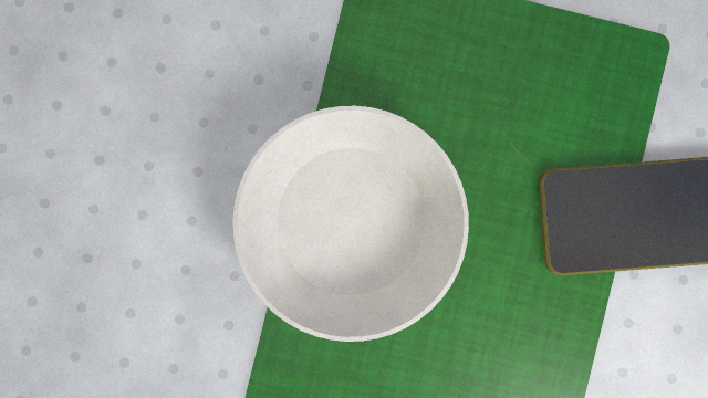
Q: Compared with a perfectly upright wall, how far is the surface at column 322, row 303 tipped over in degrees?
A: 31
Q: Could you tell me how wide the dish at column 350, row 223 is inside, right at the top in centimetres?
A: 14
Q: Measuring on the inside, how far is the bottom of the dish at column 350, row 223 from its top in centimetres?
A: 3
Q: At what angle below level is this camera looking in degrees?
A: 90
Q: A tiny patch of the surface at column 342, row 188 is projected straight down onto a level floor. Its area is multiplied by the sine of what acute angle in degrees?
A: 90
